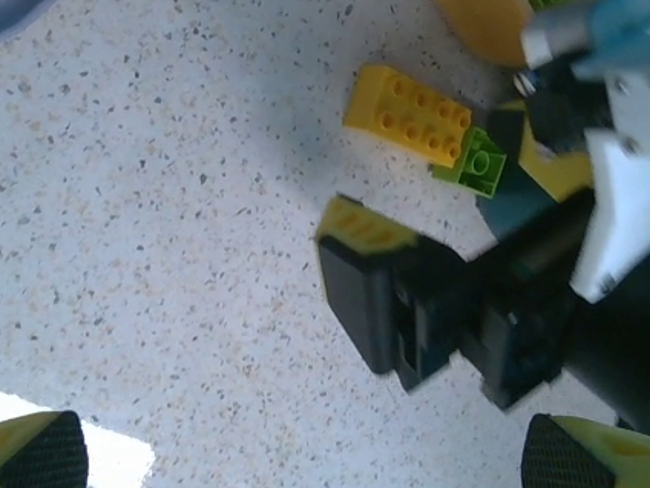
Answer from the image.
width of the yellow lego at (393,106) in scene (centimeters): 3.0
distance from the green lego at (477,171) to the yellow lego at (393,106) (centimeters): 7.2
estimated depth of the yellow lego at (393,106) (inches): 11.1
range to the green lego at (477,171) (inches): 12.7
